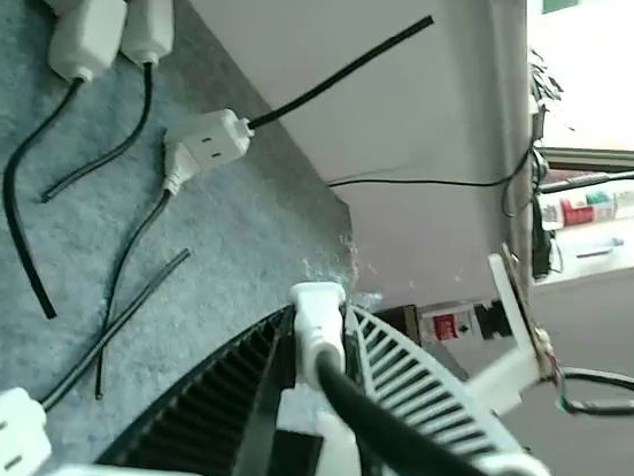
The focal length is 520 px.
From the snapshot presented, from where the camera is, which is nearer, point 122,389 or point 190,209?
point 122,389

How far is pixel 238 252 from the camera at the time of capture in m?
0.432

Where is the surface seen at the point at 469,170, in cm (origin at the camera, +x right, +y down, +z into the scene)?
(19.9, -8.8, 67.3)

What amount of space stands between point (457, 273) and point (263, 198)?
527mm

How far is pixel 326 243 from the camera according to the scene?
27.24 inches

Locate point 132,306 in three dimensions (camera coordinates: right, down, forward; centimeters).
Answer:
(-9.7, 3.6, 27.8)

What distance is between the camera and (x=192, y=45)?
0.442 m

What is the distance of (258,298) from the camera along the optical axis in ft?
1.467

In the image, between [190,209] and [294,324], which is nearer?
[294,324]

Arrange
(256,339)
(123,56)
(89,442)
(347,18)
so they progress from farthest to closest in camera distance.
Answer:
(347,18) > (123,56) > (89,442) > (256,339)

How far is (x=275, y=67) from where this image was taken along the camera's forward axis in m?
0.518

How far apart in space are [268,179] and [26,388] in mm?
361

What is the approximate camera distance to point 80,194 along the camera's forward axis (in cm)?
27.0

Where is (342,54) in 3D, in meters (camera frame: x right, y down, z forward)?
(0.025, -0.176, 0.502)

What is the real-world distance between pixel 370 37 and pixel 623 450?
1314 mm

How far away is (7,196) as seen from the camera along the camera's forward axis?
220 mm

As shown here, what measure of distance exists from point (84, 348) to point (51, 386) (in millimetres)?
26

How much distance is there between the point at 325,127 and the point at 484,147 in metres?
0.199

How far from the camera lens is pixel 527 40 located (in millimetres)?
452

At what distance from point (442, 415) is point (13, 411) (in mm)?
157

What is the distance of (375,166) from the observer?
26.16 inches

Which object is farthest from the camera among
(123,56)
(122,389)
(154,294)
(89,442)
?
(123,56)

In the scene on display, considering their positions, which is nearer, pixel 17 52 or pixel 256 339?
pixel 256 339
